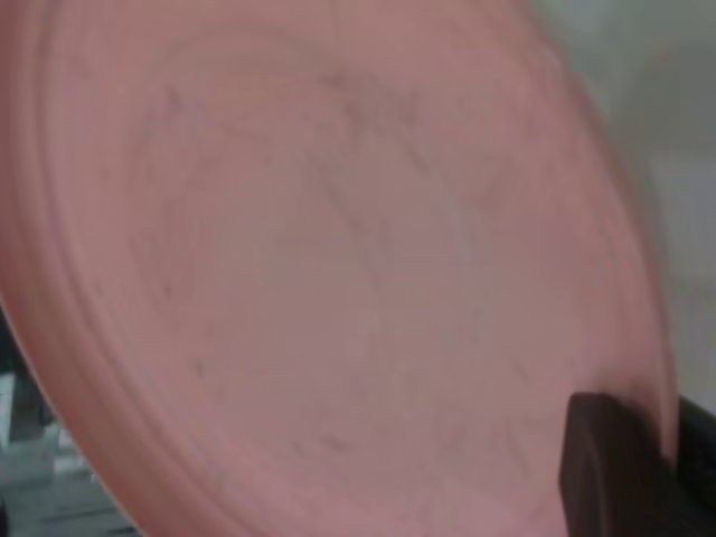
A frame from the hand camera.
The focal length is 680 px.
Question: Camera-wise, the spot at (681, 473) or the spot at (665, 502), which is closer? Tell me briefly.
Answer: The spot at (665, 502) is closer.

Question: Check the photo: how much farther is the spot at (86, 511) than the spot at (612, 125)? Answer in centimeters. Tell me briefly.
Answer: 90.4 cm farther.

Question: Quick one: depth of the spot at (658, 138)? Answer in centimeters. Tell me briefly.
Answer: 17.1 cm from the camera.

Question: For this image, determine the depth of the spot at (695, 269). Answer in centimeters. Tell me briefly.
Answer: 16.4 cm or so.

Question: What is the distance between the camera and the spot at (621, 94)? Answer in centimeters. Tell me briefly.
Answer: It's 17.9 cm away.

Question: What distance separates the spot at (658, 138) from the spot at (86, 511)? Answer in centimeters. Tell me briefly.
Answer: Around 111.7 cm.

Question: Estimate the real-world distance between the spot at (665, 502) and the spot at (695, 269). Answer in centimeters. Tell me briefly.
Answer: About 9.0 cm, straight-line.

